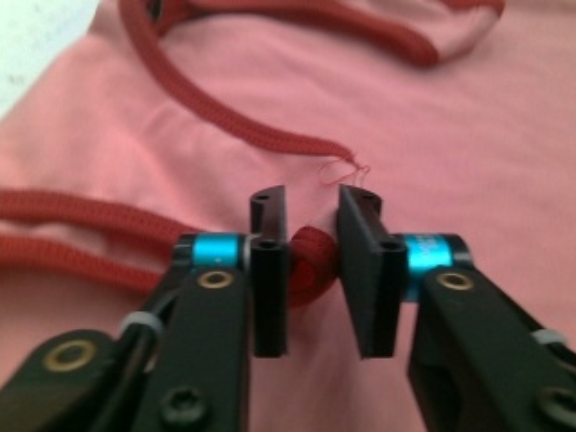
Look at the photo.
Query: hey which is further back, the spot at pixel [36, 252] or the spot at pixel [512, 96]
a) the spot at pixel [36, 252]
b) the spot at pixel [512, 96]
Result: b
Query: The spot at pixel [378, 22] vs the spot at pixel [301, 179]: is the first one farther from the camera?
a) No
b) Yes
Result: b
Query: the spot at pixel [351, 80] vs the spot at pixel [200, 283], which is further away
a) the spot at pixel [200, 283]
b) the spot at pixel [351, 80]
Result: b
